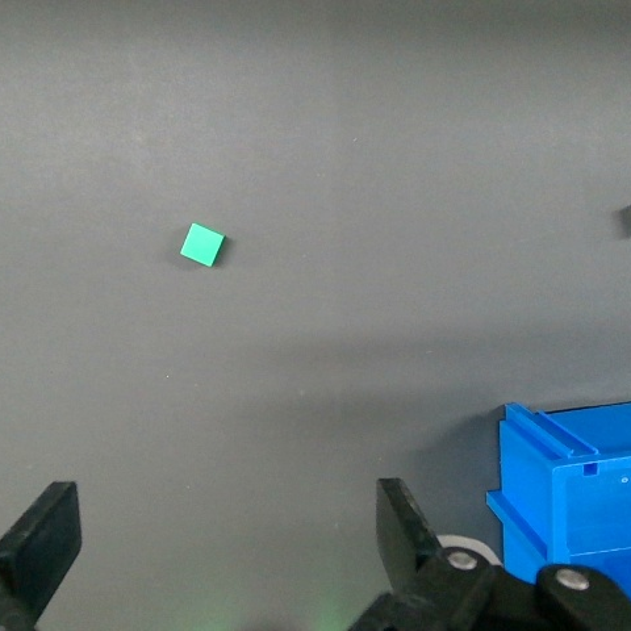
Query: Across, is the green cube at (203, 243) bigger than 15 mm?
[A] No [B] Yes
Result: B
